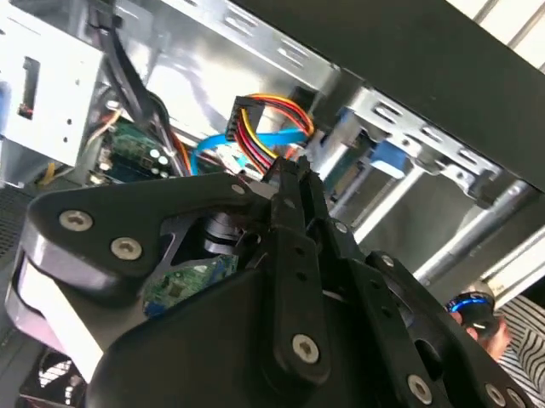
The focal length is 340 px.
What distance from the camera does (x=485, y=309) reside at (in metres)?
0.407

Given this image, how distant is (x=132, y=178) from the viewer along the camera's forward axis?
12.24 inches

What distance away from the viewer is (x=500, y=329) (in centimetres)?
41.9

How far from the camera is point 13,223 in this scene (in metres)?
0.283

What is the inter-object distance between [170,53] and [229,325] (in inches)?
10.95

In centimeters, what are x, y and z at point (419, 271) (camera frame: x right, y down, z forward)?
(8.6, 4.0, 19.5)

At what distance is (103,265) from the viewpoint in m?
0.065

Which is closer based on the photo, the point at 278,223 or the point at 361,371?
the point at 361,371

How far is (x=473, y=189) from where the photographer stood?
16.8 cm

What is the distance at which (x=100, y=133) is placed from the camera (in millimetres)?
308

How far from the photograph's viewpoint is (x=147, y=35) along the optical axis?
0.226m

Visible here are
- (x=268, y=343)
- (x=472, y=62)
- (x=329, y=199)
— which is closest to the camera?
(x=268, y=343)

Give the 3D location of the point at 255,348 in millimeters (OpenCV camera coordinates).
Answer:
(-3, 29, 67)

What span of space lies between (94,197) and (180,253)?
0.105ft

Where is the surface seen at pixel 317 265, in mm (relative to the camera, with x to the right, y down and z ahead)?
(12, 17, 89)

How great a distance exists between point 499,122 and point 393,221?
5.75 inches

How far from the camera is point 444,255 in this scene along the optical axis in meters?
0.187

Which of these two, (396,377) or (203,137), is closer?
(396,377)

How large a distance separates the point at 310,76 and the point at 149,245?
9.4 cm

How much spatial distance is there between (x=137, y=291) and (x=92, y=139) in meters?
0.289

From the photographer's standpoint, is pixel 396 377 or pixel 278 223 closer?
pixel 396 377

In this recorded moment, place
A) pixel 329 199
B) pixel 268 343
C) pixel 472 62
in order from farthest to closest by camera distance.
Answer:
pixel 329 199
pixel 472 62
pixel 268 343

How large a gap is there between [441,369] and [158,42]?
240mm
